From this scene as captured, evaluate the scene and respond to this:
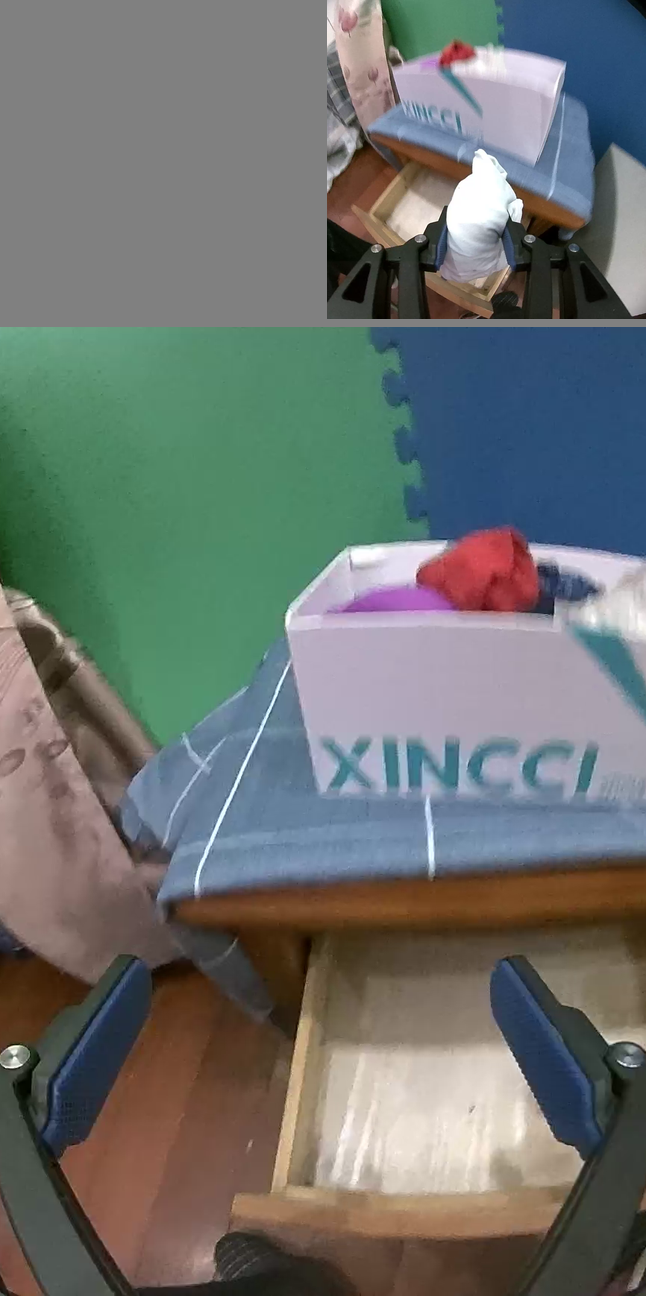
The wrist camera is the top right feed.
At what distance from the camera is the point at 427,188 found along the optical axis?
43.7 centimetres

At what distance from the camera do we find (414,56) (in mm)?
587

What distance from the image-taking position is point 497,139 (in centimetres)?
20.2

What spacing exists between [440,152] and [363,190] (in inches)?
34.12

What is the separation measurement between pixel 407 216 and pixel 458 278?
36.0 centimetres

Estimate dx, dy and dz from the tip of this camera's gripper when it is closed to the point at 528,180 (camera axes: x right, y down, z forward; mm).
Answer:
(64, -19, 62)

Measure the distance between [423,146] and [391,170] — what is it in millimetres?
771

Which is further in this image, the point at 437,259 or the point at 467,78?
the point at 467,78

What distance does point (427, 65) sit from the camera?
231 millimetres

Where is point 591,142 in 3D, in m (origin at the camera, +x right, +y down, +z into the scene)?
(0.388, -0.070, 0.460)

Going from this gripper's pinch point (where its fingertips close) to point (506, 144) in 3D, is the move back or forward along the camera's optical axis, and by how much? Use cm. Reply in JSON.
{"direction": "forward", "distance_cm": 7.3}

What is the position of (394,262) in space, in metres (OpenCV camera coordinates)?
(-0.048, 0.054, 0.055)

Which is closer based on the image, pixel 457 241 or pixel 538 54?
pixel 457 241

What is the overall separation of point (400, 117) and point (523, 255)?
34.6cm

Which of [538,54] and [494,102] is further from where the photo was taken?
[538,54]

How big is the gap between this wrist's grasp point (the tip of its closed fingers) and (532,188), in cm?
8.8

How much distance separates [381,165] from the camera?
0.832m

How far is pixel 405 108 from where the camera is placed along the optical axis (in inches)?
10.74

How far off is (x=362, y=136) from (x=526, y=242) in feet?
4.358

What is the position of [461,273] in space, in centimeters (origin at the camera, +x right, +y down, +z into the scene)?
(-1.7, 8.4, 8.8)

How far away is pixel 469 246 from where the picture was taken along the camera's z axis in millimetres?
83

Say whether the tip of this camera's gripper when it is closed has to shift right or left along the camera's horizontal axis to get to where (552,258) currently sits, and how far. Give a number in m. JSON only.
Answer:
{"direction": "right", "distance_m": 0.046}

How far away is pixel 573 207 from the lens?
0.535 ft

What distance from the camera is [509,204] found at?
109mm

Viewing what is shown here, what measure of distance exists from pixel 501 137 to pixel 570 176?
0.387ft

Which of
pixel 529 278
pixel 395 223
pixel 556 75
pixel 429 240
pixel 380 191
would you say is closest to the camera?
pixel 529 278

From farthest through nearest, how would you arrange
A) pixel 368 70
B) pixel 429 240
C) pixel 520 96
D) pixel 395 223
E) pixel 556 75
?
pixel 368 70, pixel 395 223, pixel 556 75, pixel 520 96, pixel 429 240
